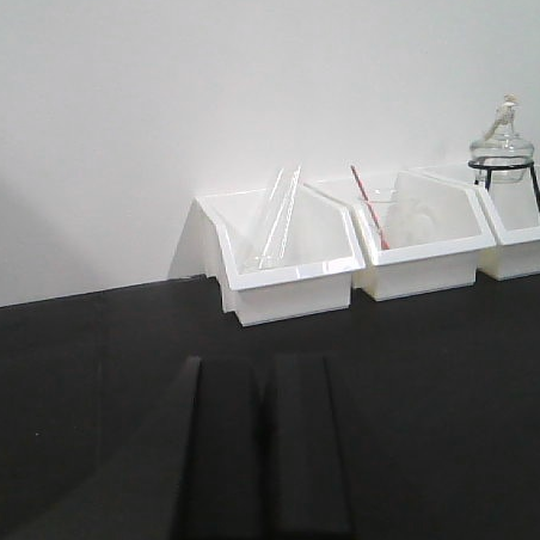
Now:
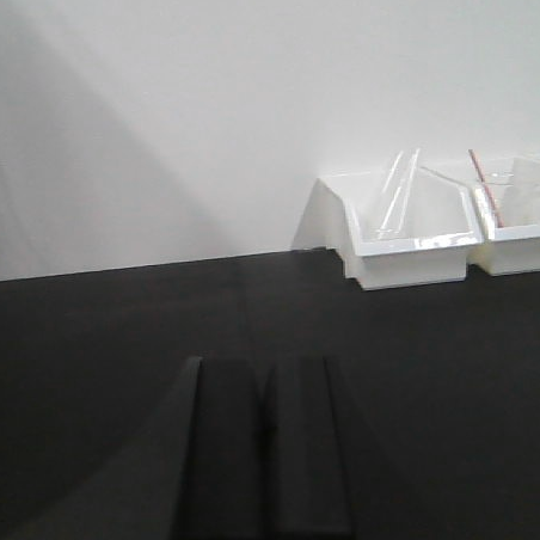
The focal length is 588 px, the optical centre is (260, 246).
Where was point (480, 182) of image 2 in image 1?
[363, 200]
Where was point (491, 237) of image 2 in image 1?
[374, 260]
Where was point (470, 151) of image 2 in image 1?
[352, 166]
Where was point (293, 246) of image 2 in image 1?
[170, 275]
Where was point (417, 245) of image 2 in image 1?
[298, 274]
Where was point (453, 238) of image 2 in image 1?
[335, 264]
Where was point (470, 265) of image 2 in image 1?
[354, 291]
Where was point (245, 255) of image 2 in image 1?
[116, 287]
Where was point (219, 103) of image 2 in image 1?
[74, 118]
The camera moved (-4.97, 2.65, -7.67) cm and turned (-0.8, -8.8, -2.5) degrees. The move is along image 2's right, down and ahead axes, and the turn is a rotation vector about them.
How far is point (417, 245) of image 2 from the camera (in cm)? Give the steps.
Match in image 1: (298, 274)
Lens distortion: small
With the camera's turn undone = (298, 274) rotated by (0.8, 8.8, 2.5) degrees = (389, 270)
Disparity in x = 389 - 417 = -28 px
Pixels from centre = 389 - 260 = 129 px
Depth = (focal length × move right - pixels from centre × move ahead) / disparity = (588 × (-4.97) - 129 × (-7.67)) / (-28) = (-2922.36 - (-989.43)) / (-28) = -1932.93 / (-28) = 69.0 cm
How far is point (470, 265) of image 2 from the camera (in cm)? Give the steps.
Match in image 1: (354, 291)
Lens distortion: small
With the camera's turn undone = (354, 291) rotated by (0.8, 8.8, 2.5) degrees = (448, 290)
Disparity in y = 290 - 265 = 25 px
Pixels from centre = 290 - 246 = 44 px
Depth = (focal length × move down - pixels from centre × move ahead) / disparity = (588 × 2.65 - 44 × (-7.67)) / 25 = (1558.2 - (-337.48)) / 25 = 1895.68 / 25 = 75.8 cm
